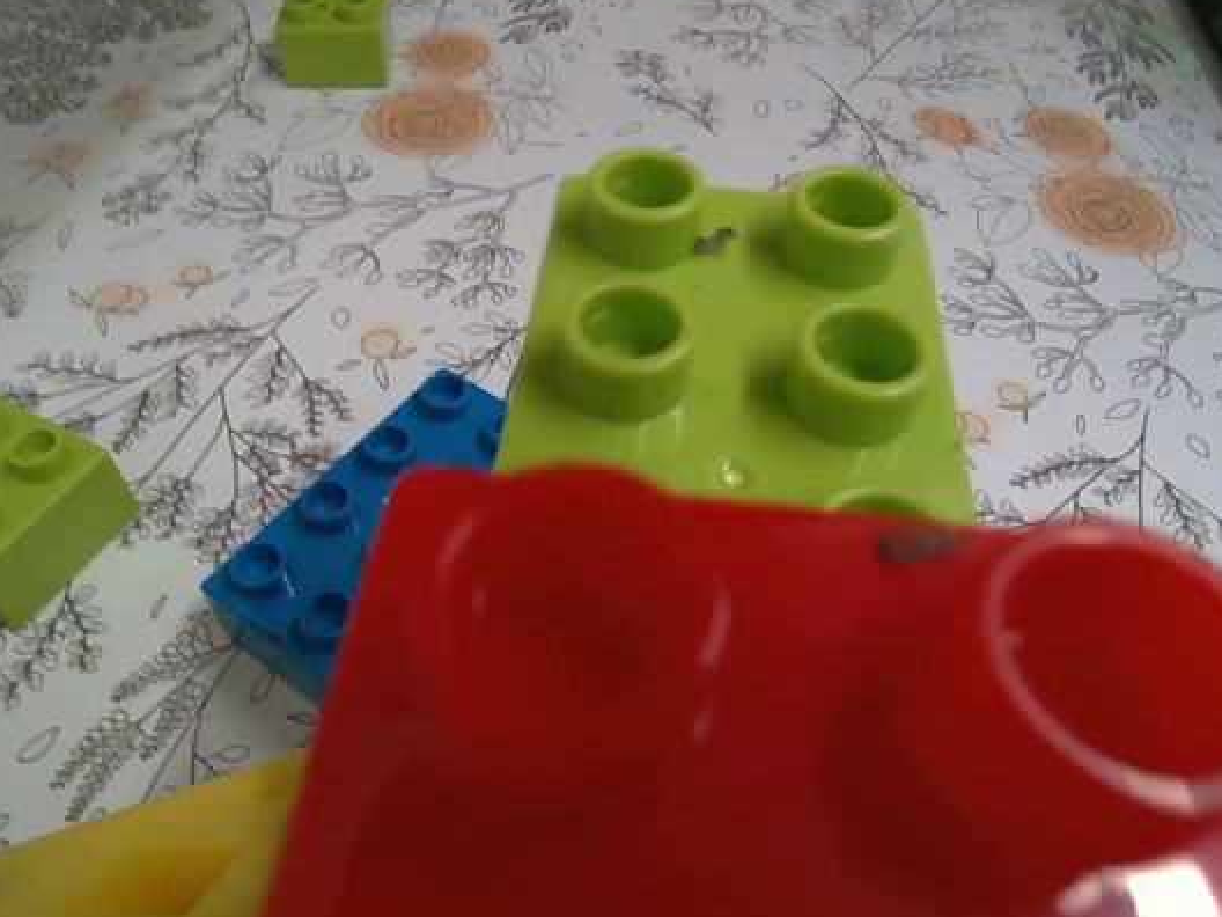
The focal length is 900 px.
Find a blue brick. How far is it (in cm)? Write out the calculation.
Position in the image: (283, 596)
Edge pixels: (252, 655), (455, 376)
Apparent span = √((455 - 252)² + (655 - 376)²) = 345 px
Physical span ≈ 6.3 cm
Distance from the camera = focal length × physical span / apparent span = 900 × 6.3 / 345 = 16.4 cm
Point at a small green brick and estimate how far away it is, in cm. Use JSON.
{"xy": [5, 503], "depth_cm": 15.9}
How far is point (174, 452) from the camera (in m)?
0.19
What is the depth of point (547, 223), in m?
0.24
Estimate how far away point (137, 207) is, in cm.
24.3
